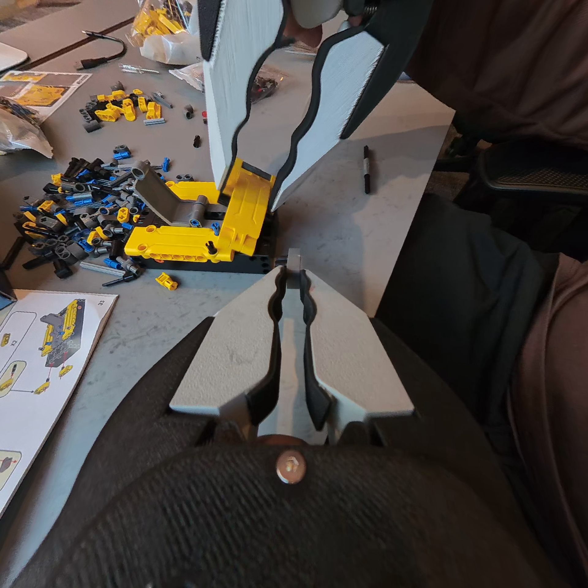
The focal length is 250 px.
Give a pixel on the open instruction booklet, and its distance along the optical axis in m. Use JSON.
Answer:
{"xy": [47, 359], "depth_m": 0.162}

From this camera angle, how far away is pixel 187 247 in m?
0.17

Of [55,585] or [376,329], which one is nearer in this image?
[55,585]

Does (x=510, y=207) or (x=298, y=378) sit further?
(x=510, y=207)

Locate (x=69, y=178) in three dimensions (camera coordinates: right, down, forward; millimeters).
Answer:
(-220, -113, 242)

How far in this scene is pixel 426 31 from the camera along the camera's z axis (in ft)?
0.62

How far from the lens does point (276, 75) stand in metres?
0.33

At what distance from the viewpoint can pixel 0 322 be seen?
0.570ft

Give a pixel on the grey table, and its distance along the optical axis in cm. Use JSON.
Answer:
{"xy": [334, 222], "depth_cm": 21.8}

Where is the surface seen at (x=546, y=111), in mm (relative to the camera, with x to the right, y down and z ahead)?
(224, -162, 219)

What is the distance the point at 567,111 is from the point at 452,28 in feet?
0.42

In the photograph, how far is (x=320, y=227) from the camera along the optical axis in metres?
0.22

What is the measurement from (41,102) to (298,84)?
0.34 m

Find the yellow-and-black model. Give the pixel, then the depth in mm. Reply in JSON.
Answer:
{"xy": [190, 237], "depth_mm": 169}

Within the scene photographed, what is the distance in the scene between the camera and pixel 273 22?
10.6 cm

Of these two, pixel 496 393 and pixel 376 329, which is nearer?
pixel 376 329

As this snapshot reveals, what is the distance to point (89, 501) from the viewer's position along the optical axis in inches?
1.89

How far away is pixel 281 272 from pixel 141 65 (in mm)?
466

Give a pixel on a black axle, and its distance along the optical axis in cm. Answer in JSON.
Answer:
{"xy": [366, 170], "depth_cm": 24.0}

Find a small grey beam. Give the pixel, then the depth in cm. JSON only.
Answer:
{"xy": [293, 264], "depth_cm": 14.8}

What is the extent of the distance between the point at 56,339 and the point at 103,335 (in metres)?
0.03

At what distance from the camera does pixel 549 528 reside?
16.3 cm
